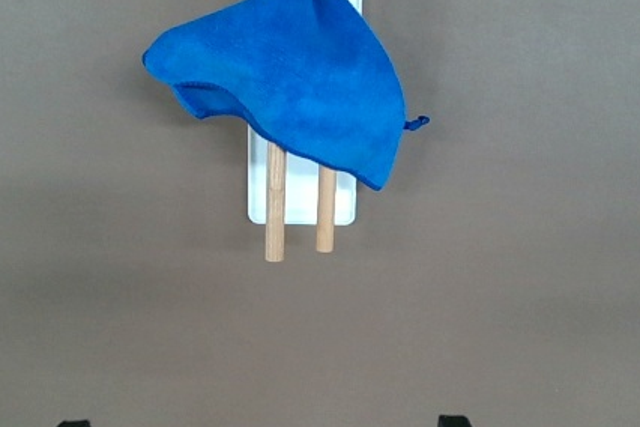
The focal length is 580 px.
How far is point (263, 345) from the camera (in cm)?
60.9
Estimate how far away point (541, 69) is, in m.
0.556
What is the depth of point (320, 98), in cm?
42.2
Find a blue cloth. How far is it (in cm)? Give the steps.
Location: (289, 59)
Edges: (194, 21), (405, 105)
Apparent size = √((405 - 194)² + (105 - 21)²) = 227 px
Real size ≈ 17.3 cm
Depth = focal length · real size / apparent size = 580 · 17.3 / 227 = 44.2 cm
